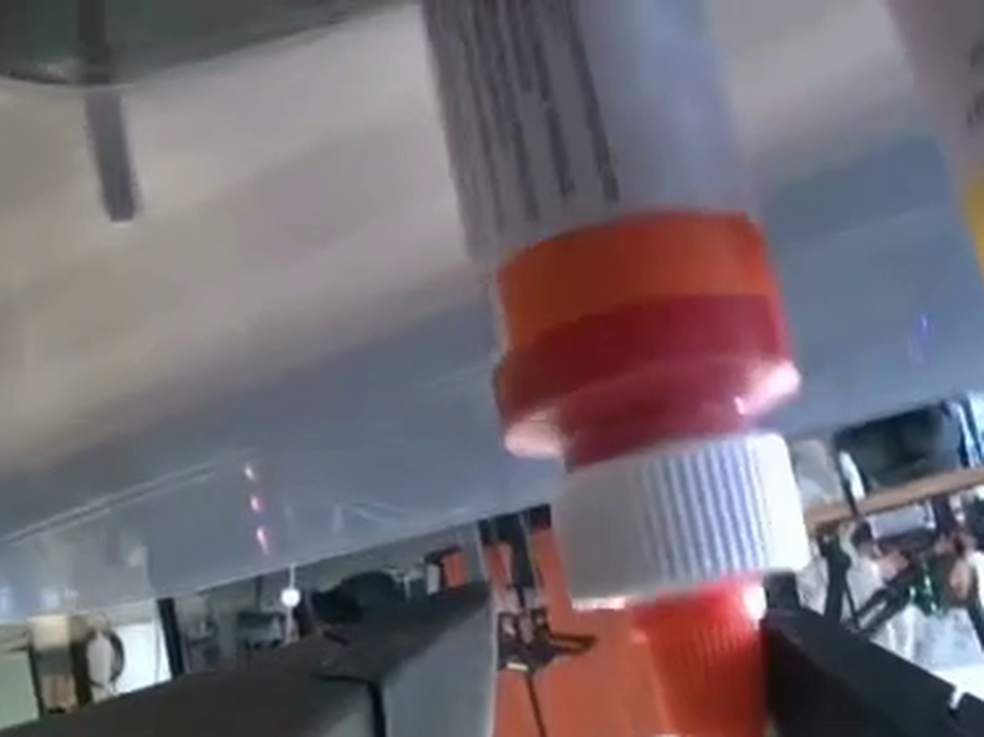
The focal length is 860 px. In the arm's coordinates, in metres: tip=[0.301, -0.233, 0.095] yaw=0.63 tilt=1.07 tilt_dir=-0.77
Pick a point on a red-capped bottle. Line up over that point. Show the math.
Red-capped bottle: pixel (649, 394)
Spot straight below the gripper: above the picture
Error right in the picture: about 0.007 m
Error up in the picture: about 0.021 m (measured in the arm's xy plane; from this camera angle, the point appears below the landing spot)
Picture right, in the arm's axes = (cos(yaw), sin(yaw)) = (cos(0.63), sin(0.63)) = (0.808, 0.589)
Picture up, in the arm's axes = (-sin(yaw), cos(yaw)) = (-0.589, 0.808)
Move = error right * picture right + error up * picture up = 0.007 * (0.808, 0.589) + 0.021 * (-0.589, 0.808) = (-0.007, 0.021) m
Goal = tip + move = (0.301, -0.233) + (-0.007, 0.021) = (0.294, -0.212) m
Distance to move = sqrt((-0.007)^2 + 0.021^2) = 0.022 m
Already lined up (within 0.02 m)? 0.022 >= 0.02, so no
